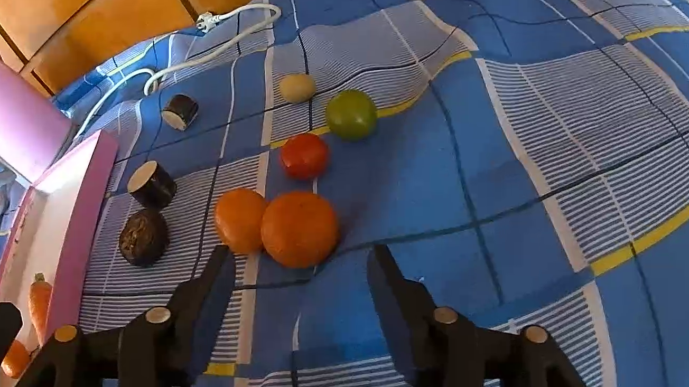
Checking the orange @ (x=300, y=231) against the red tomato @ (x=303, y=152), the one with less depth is the orange.
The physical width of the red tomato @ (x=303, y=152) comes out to 2.9 cm.
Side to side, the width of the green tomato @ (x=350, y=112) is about 3.2 cm.
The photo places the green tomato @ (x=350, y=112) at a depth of 19.6 cm.
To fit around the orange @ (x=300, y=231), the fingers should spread 3.8 cm.
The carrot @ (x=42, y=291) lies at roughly 19.5 cm from the camera.
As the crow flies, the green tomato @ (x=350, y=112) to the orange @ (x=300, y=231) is 8.4 cm.
